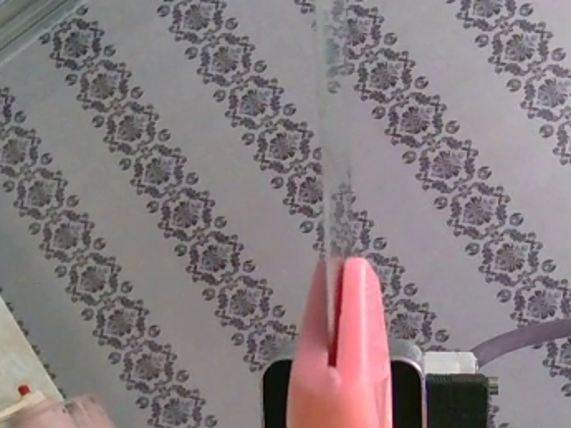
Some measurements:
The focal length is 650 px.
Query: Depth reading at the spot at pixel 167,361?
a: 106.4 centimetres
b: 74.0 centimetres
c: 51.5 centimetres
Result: b
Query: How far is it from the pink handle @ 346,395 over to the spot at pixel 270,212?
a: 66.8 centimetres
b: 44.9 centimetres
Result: a
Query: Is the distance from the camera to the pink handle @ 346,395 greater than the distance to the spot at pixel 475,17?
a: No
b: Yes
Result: a
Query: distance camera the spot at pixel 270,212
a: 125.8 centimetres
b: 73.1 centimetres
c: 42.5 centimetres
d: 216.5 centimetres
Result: b
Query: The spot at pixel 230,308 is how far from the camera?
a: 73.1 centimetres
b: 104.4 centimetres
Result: a
